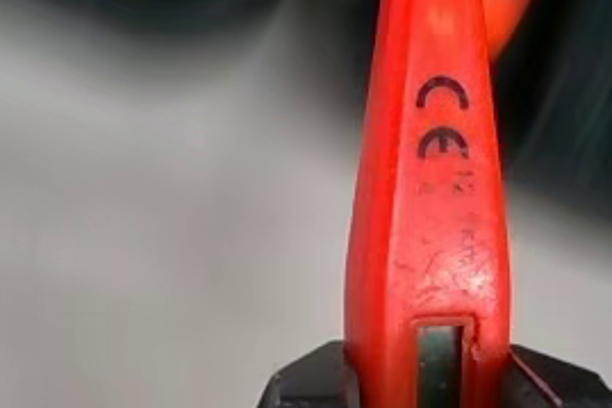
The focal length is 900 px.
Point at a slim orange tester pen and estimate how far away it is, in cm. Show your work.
Position in the image: (428, 213)
Edges: (346, 286), (508, 286)
Apparent size = 508 - 346 = 162 px
Real size ~ 1.7 cm
Depth = focal length * real size / apparent size = 900 * 1.7 / 162 = 9.4 cm
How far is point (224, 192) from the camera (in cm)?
18.2
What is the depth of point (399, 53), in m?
0.093
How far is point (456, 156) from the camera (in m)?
0.091
